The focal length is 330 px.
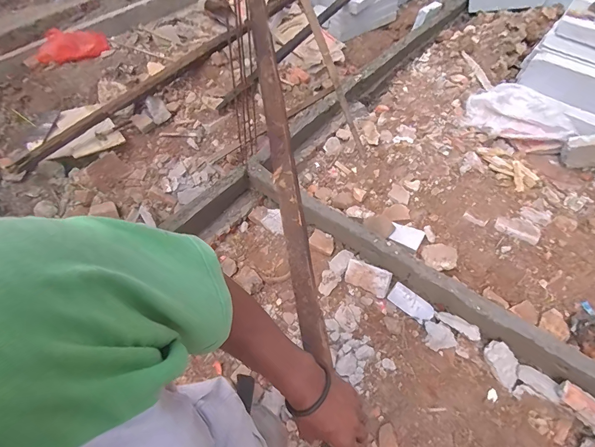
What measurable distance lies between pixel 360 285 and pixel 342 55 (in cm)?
176.0

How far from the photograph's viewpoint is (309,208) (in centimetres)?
156.3

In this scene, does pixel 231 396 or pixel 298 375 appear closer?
pixel 298 375

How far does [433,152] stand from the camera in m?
1.782

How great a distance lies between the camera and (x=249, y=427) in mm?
479

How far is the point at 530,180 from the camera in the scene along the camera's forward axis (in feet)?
5.397

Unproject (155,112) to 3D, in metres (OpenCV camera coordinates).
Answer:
(-0.854, -0.665, 1.962)

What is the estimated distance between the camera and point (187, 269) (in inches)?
10.55

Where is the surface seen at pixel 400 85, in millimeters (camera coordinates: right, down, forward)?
(714, -955, 2258)

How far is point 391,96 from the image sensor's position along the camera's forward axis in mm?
2201

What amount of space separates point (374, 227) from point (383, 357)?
599 millimetres

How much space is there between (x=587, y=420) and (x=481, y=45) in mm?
2187

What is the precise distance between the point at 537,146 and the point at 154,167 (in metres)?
2.125

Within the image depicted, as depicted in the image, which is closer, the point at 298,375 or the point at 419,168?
the point at 298,375

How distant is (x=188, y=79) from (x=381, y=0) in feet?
4.944

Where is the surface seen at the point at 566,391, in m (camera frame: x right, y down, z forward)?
(0.946, 0.589, 1.150)

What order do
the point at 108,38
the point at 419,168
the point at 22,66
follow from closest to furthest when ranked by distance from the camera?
1. the point at 419,168
2. the point at 22,66
3. the point at 108,38

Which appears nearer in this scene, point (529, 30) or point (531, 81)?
point (531, 81)

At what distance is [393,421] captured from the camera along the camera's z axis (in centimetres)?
108.9

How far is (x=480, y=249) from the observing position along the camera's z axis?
153.6 cm

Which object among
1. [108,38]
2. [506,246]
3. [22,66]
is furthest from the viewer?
[108,38]

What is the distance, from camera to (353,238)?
1.547 metres

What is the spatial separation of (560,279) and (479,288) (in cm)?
31.9
